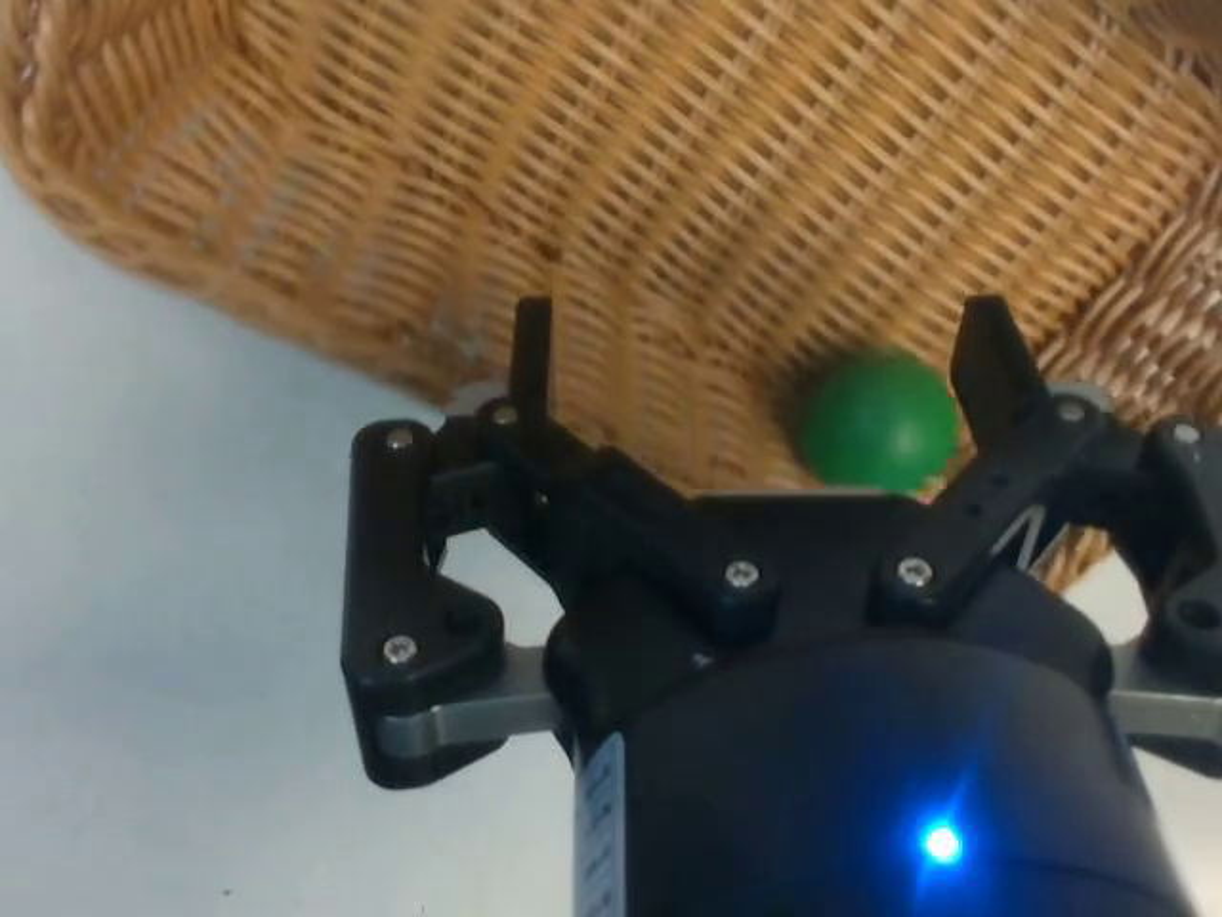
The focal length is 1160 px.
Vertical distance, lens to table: 30 cm
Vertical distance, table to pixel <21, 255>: 0 cm
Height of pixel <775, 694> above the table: 22 cm
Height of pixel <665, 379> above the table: 3 cm
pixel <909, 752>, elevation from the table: 23 cm
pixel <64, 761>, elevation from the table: 0 cm
